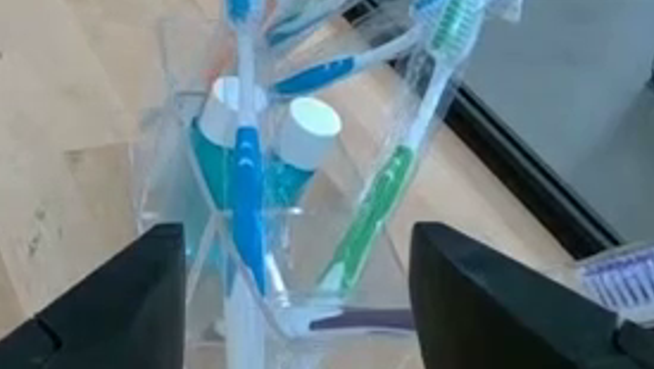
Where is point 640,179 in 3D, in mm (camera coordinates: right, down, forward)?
(845, -20, 2235)

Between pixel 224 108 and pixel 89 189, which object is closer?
pixel 224 108

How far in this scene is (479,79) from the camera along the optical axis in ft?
7.779

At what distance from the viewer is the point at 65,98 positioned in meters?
0.406

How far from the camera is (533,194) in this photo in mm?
473

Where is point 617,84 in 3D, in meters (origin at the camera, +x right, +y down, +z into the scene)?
(0.937, -0.335, 2.641)

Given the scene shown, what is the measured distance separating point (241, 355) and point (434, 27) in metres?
0.138

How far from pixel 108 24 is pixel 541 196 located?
0.283m

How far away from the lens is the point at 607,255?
222 mm

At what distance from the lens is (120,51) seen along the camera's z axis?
0.454m

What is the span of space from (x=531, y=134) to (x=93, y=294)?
2240 millimetres

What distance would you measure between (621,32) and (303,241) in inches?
116.66

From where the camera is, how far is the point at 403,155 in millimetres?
287

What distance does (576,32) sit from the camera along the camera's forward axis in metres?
2.870

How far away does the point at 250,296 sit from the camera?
0.894 feet

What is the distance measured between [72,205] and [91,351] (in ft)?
1.003

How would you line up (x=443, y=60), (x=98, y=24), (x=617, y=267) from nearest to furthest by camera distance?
1. (x=617, y=267)
2. (x=443, y=60)
3. (x=98, y=24)

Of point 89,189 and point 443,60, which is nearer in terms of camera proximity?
point 443,60

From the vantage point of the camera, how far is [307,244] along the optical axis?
0.302 meters

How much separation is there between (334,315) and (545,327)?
202mm

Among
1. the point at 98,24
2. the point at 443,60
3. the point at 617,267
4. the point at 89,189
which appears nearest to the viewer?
the point at 617,267

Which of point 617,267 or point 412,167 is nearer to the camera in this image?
point 617,267

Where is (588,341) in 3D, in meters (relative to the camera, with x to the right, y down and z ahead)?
(0.023, 0.014, 0.074)
